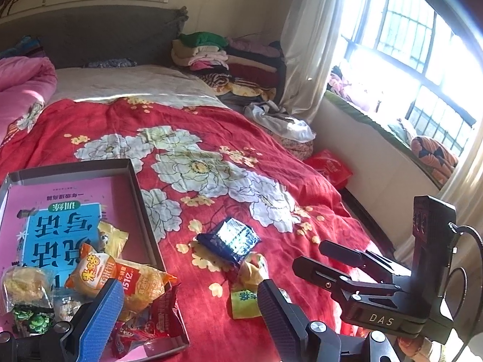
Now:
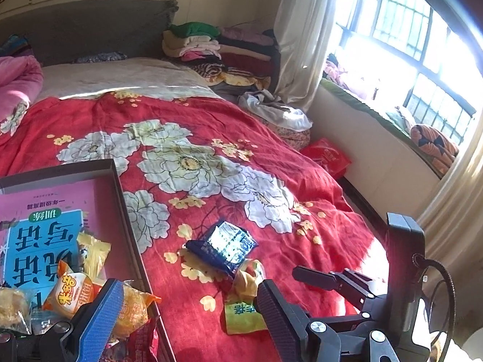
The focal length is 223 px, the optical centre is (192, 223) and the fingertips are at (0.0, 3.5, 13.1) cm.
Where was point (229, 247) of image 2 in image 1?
[235, 241]
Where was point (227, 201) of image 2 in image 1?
[234, 201]
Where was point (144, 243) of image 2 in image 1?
[158, 235]
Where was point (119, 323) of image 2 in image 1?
[139, 298]
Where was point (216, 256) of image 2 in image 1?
[224, 248]
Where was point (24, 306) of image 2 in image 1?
[46, 283]
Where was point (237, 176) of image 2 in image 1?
[243, 180]
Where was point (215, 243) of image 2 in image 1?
[223, 236]
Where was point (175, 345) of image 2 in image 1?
[185, 325]
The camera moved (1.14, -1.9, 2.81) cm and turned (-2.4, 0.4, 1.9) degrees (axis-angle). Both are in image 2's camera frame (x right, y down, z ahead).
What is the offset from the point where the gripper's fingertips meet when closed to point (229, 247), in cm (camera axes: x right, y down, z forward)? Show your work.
Match in image 1: (235, 241)
Lens distortion: small
Corrected for the turn = (235, 241) rotated by (2.4, -0.4, -1.9) degrees = (234, 230)
Disparity in y = 230 - 247 = -17 px
Pixels from centre = 230 - 223 = 7 px
Depth = (focal length · move down - pixels from centre · move ahead) / disparity = (223 · (-1.9) - 7 · 2.81) / (-17) = (-423.7 - 19.67) / (-17) = -443.37 / (-17) = 26.1 cm
Right of the camera = (x - centre x) · depth / focal length = (229 - 192) · 26.1 / 223 = 4.3 cm
Down from the camera = (y - centre y) · depth / focal length = (247 - 223) · 26.1 / 223 = 2.8 cm
From the fingertips = (right, down, depth) - fingertips = (4.3, 2.8, 26.1) - (0.0, 3.5, 13.1) = (4.3, -0.7, 13.0) cm
Between the fingers? no
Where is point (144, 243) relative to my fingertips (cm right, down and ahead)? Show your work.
Match in image 1: (158, 235)
Lens distortion: small
Corrected for the turn = (158, 235) rotated by (2.4, -0.4, -1.9) degrees = (157, 227)
Disparity in y = 227 - 243 = -16 px
Pixels from centre = 227 - 223 = 4 px
Depth = (focal length · move down - pixels from centre · move ahead) / disparity = (223 · (-1.9) - 4 · 2.81) / (-16) = (-423.7 - 11.24) / (-16) = -434.94 / (-16) = 27.2 cm
Right of the camera ≈ -5.9 cm
Down from the camera ≈ 2.6 cm
From the fingertips = (right, down, depth) - fingertips = (-5.9, 2.6, 27.2) - (0.0, 3.5, 13.1) = (-5.9, -0.9, 14.1) cm
Between the fingers? no
